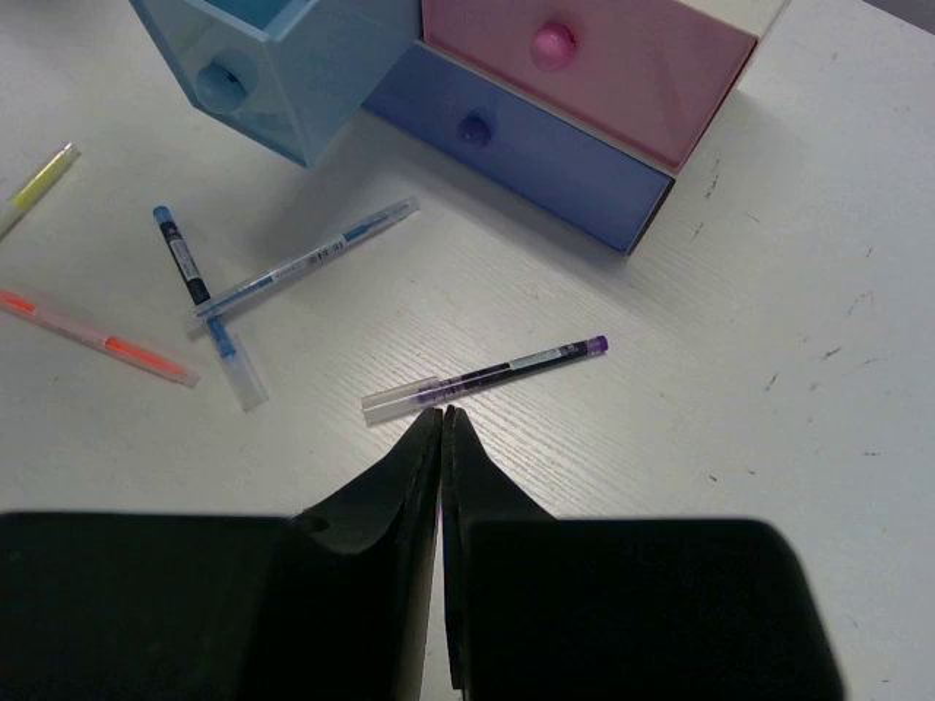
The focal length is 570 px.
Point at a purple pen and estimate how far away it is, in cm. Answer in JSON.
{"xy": [484, 378], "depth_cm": 31.4}
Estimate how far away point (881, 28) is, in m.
0.426
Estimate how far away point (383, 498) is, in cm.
8.7
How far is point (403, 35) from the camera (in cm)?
28.1
